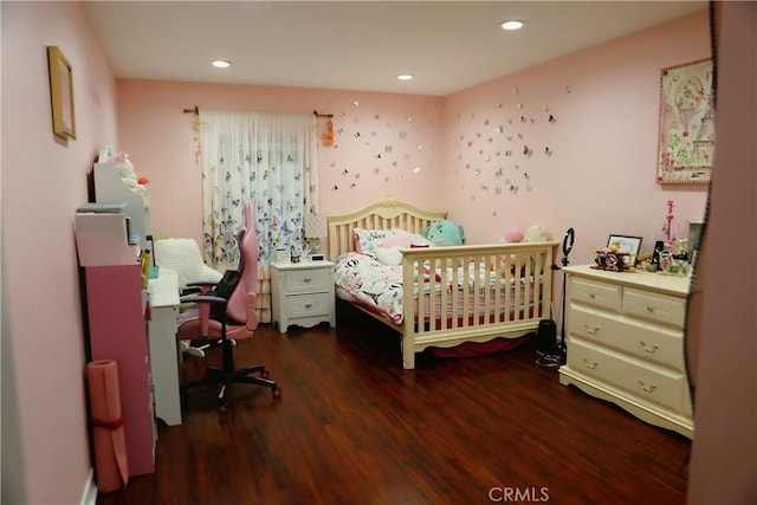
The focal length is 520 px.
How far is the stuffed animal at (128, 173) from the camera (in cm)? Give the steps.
Edges: (110, 155), (146, 195)
Real span ≈ 30.0 cm
Apparent span = √((146 − 110)² + (195 − 155)²) = 54 px
Depth = focal length × real span ÷ apparent span = 520 × 30.0 ÷ 54 = 288.9 cm
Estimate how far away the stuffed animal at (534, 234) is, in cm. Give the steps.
Edges: (523, 235), (550, 235)
Real span ≈ 22.1 cm
Apparent span = 550 − 523 = 27 px
Depth = focal length × real span ÷ apparent span = 520 × 22.1 ÷ 27 = 425.6 cm
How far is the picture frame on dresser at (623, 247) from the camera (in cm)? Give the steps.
Edges: (606, 246), (641, 246)
Real span ≈ 23.0 cm
Apparent span = 641 − 606 = 35 px
Depth = focal length × real span ÷ apparent span = 520 × 23.0 ÷ 35 = 341.7 cm
